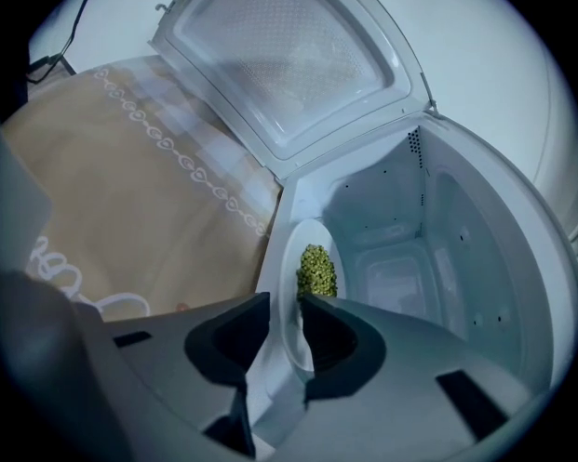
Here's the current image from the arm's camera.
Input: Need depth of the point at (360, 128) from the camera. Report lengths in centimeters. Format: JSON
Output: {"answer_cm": 13.3}
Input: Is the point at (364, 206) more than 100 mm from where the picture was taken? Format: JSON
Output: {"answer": true}
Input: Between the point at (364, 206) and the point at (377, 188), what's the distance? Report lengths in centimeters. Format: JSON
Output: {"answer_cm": 4.6}
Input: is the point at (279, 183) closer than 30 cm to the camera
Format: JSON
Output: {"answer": true}
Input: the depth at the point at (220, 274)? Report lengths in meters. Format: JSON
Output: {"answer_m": 0.122}
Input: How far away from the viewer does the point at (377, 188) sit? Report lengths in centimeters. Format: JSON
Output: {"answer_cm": 19.8}
